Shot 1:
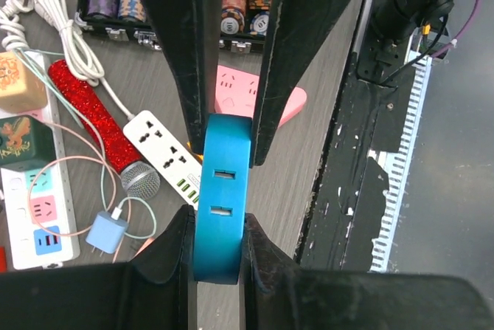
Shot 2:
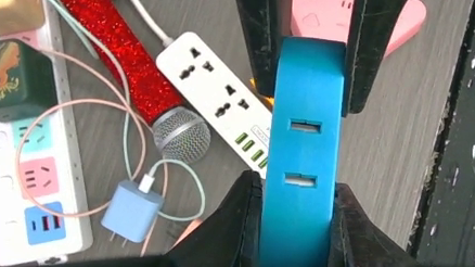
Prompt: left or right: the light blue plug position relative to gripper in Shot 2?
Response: left

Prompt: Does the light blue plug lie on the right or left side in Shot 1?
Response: left

